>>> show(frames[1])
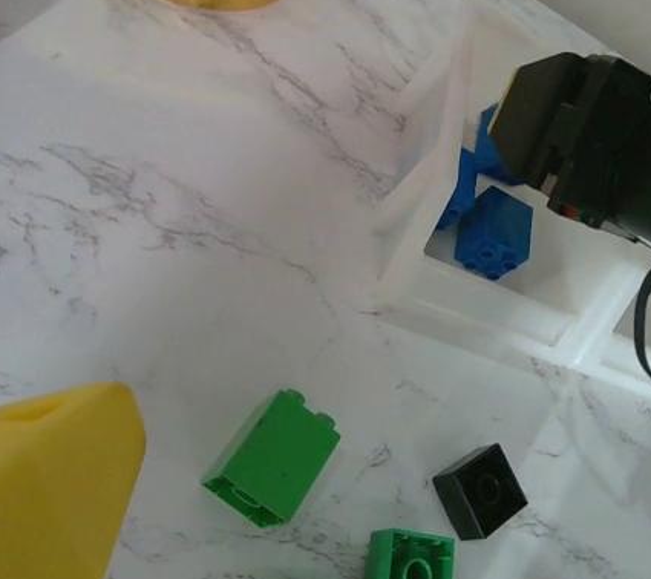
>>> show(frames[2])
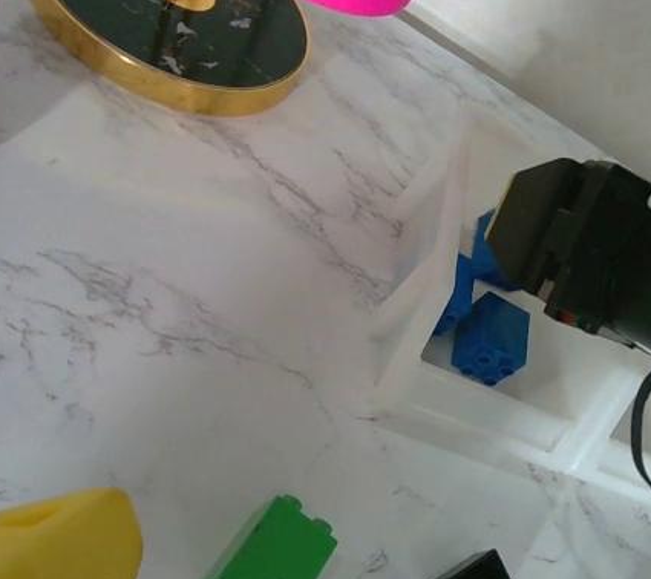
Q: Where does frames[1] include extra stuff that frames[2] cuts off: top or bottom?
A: bottom
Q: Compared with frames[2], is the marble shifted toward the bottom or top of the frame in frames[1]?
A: top
